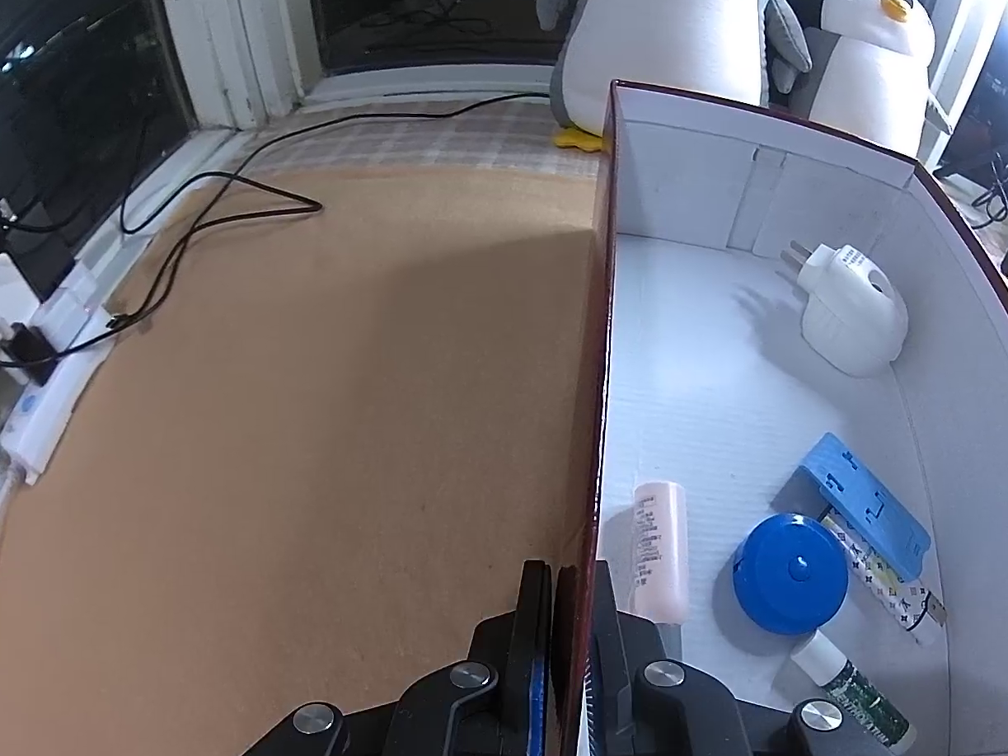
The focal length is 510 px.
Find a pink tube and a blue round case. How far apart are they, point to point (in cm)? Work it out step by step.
Pink tube: at (663, 549), depth ~ 17.9 cm
Blue round case: at (792, 574), depth ~ 18.0 cm
Difference across the image ~ 5.5 cm
Depth difference = 18.0 - 17.9 = 0.1 cm
Straight-line distance = sqrt(difference across the image**2 + depth difference**2) = sqrt(5.5**2 + 0.1**2) = 5.5 cm
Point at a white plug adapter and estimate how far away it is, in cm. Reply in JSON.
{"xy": [852, 310], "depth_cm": 22.4}
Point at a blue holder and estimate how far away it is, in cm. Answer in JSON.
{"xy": [865, 504], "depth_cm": 19.7}
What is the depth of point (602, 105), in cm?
32.5
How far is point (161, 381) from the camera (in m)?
0.23
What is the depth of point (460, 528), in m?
0.20
